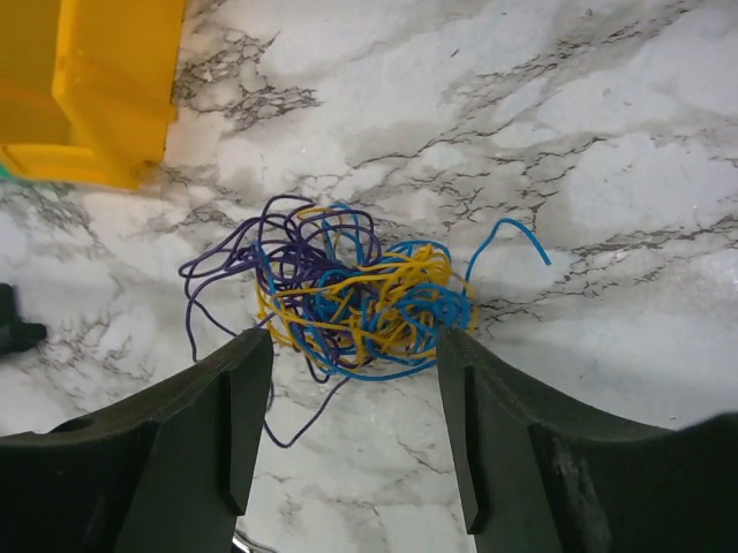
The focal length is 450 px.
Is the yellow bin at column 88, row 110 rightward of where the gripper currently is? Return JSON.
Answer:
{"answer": false}
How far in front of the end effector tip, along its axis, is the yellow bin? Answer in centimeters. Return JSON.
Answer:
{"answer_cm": 15.2}
